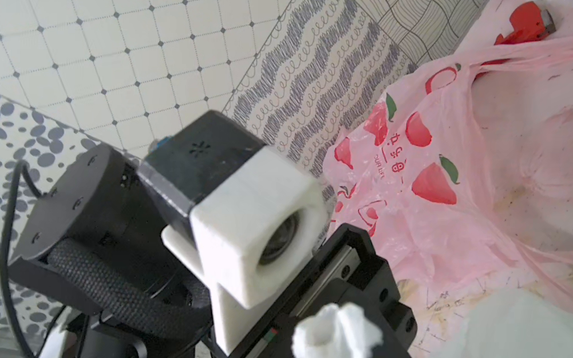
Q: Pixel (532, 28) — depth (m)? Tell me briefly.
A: From where the picture was taken, pixel (532, 28) is about 0.471 m away.
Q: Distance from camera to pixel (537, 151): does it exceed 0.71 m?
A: no
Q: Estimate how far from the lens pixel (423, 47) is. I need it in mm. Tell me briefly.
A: The camera is separated from pixel (423, 47) by 636 mm.
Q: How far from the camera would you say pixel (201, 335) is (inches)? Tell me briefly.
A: Pixel (201, 335) appears at a camera distance of 8.1 in.
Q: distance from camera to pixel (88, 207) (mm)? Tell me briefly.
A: In this image, the depth of pixel (88, 207) is roughly 174 mm.
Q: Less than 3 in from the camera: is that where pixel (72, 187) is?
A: no
